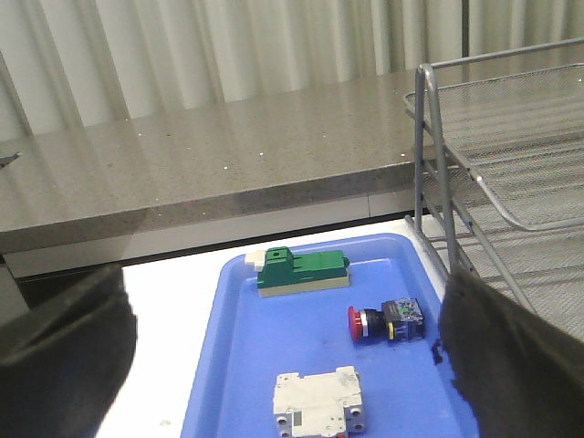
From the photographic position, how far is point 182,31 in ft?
3.885

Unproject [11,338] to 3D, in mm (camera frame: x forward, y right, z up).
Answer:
(68, -42, -21)

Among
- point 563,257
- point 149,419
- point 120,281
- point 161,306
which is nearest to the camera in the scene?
point 120,281

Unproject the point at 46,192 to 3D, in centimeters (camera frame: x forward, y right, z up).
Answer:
(81.8, -44.7, 1.2)

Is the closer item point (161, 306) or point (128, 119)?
point (161, 306)

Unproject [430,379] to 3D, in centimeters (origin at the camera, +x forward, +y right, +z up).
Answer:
(42.7, 13.0, -17.1)

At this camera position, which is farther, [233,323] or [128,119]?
[128,119]

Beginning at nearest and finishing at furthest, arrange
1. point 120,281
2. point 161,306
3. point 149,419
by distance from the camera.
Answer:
1. point 120,281
2. point 149,419
3. point 161,306

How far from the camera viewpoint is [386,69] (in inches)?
48.99

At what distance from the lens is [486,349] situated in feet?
0.276

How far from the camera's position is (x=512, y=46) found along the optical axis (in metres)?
1.221

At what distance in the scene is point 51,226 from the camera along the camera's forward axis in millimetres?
688

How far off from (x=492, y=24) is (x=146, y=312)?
45.13 inches

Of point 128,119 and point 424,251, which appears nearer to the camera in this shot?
point 424,251

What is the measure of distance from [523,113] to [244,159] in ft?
1.467

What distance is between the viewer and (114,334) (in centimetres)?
9.0

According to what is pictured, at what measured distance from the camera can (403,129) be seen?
805mm

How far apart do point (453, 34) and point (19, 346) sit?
131.7 centimetres

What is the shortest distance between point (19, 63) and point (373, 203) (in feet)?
3.401

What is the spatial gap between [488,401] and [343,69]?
3.972 ft

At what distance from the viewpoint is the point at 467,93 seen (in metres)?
0.644

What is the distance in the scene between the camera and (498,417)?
82 mm

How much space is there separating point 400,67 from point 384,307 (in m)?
0.938
